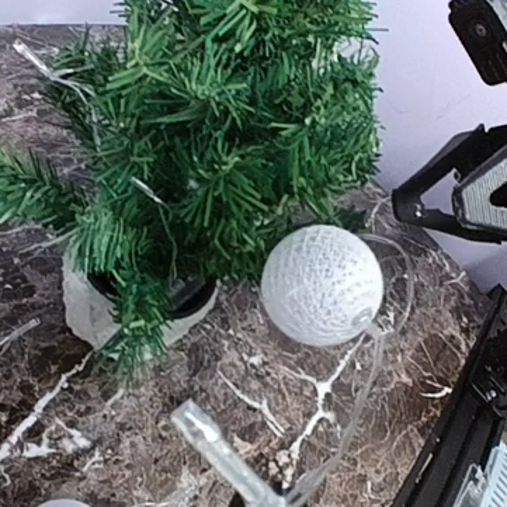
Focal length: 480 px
How wide is the white ball at column 322, row 278 where the fingers would close on it? [inches] No need to be exact. Answer in JSON. Answer: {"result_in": 2}
How much distance separates the camera from the white pot? [inches] No need to be exact. Answer in JSON. Answer: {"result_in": 11}
what is distance between the white ball at column 322, row 278 and the white pot at column 89, row 309
[inches] No need to be exact. Answer in JSON. Answer: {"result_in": 6}
